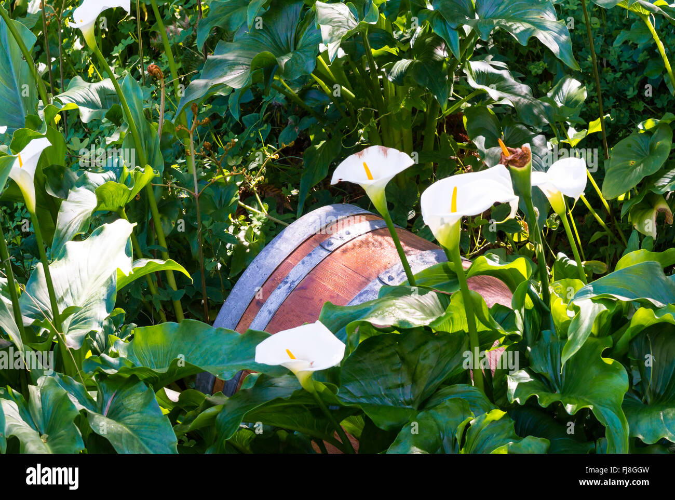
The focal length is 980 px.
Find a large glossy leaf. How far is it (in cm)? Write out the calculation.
Pixel: (182, 353)
Edges: (85, 362), (283, 367)
Size in pixels = sqrt((283 - 85)^2 + (367 - 362)^2) = 198 px
Physical size ≈ 34.5 cm
Depth = focal length * physical size / size in pixels = 980 * 34.5 / 198 = 170.8 cm
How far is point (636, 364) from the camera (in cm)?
166.7
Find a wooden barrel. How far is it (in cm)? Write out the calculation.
Pixel: (326, 274)
Edges: (224, 304), (467, 261)
Size in pixels = sqrt((467 - 224)^2 + (304 - 261)^2) = 247 px
Physical size ≈ 51.4 cm
Depth = focal length * physical size / size in pixels = 980 * 51.4 / 247 = 203.9 cm
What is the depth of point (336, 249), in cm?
203.8
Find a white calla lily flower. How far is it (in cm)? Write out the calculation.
Pixel: (464, 200)
Edges: (424, 220), (510, 177)
Size in pixels = sqrt((510 - 424)^2 + (220 - 177)^2) = 96 px
Physical size ≈ 15.1 cm
Depth = focal length * physical size / size in pixels = 980 * 15.1 / 96 = 154.1 cm
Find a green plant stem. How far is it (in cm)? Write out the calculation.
Pixel: (148, 188)
Edges: (96, 46), (183, 318)
Size in pixels = sqrt((183 - 96)^2 + (318 - 46)^2) = 286 px
Physical size ≈ 63.0 cm
Depth = focal length * physical size / size in pixels = 980 * 63.0 / 286 = 215.9 cm
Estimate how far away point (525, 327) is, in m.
1.691
